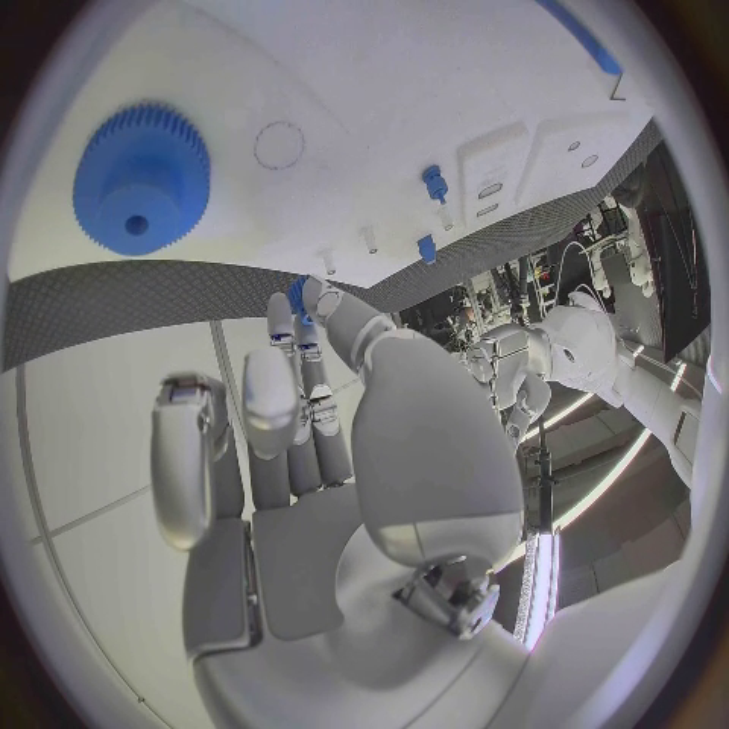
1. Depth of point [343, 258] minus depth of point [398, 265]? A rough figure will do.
-7cm.
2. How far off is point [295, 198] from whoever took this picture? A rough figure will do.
11cm.
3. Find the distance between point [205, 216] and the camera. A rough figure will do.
8cm.
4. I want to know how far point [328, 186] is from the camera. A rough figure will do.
11cm.
